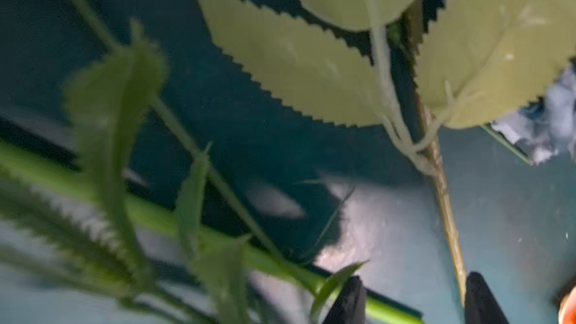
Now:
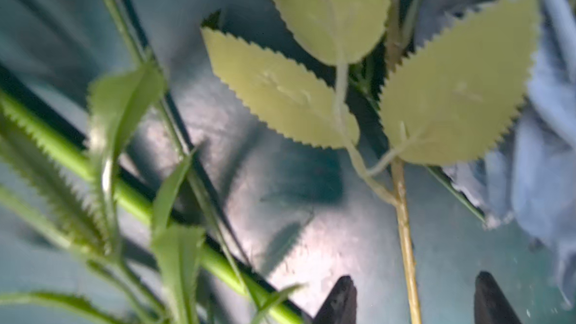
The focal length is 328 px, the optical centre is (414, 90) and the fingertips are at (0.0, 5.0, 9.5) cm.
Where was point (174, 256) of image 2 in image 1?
[219, 273]
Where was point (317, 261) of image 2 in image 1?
[363, 233]
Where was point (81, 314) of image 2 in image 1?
out of view
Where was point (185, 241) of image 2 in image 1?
[229, 257]
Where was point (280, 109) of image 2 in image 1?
[304, 88]
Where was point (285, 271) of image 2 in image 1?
[332, 249]
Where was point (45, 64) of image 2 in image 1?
out of view
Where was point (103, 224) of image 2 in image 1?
[125, 254]
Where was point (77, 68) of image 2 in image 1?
[38, 73]
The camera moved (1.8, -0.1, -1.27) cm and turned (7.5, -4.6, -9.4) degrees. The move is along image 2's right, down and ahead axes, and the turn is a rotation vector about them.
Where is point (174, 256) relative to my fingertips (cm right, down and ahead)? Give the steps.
In image 1: (219, 273)
Lens distortion: small, but non-square pixels can throw off triangulation
Estimated depth ≈ 8.7 cm
Right of the camera ≈ -6.4 cm
Down from the camera ≈ 4.1 cm
From the fingertips = (right, down, depth) - fingertips = (-6.4, 4.1, 8.7) - (0.0, 5.0, 9.5) = (-6.4, -0.9, -0.8) cm
Would the fingertips close on that exact spot? no
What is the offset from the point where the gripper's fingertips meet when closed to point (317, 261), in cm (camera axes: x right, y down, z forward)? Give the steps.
In image 1: (363, 233)
Lens distortion: small
Corrected for the turn = (363, 233) rotated by (-7.5, 4.6, 9.4) degrees = (360, 276)
Parallax in x = 360 - 317 = 43 px
Pixels from centre = 360 - 414 = -54 px
Depth = (focal length · move right - pixels from centre · move ahead) / parallax = (328 · 1.8 - (-54) · (-1.27)) / 43 = (590.4 - 68.58) / 43 = 521.82 / 43 = 12.1 cm
Right of the camera ≈ -3.6 cm
Down from the camera ≈ 5.9 cm
From the fingertips = (right, down, depth) - fingertips = (-3.6, 5.9, 12.1) - (0.0, 5.0, 9.5) = (-3.6, 0.9, 2.6) cm
Would the fingertips close on that exact spot? no
